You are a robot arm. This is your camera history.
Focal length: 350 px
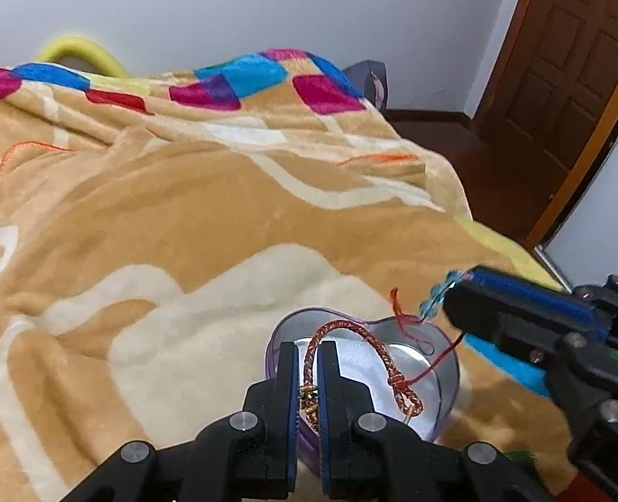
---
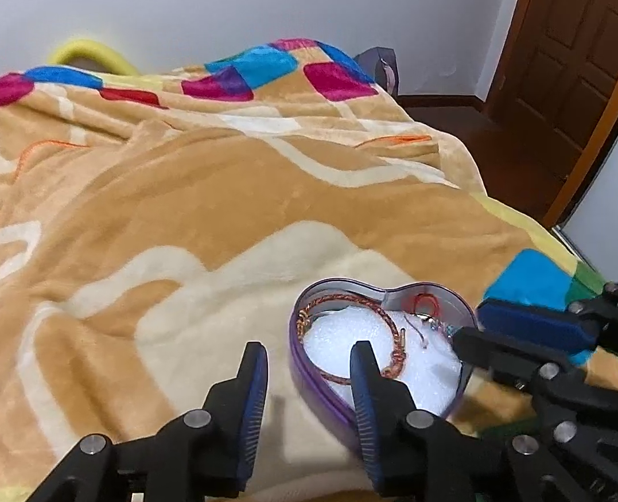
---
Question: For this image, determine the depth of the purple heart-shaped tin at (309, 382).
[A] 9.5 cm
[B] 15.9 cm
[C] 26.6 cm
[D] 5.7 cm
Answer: B

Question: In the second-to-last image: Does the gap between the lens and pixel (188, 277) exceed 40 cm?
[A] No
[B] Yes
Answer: A

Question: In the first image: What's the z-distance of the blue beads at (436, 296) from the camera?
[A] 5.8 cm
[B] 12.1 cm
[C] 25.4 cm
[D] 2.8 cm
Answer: B

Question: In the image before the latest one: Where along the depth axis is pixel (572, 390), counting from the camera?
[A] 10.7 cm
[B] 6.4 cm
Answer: B

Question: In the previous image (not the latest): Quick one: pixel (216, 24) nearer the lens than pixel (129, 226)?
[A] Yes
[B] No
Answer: B

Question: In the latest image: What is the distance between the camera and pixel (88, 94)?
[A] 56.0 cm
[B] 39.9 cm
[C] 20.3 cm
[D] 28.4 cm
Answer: B

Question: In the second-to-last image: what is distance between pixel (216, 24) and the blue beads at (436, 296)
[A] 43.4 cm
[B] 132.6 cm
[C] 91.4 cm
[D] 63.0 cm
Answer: B

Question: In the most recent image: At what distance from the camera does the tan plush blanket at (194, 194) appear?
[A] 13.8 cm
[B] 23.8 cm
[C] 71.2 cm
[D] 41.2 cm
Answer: B

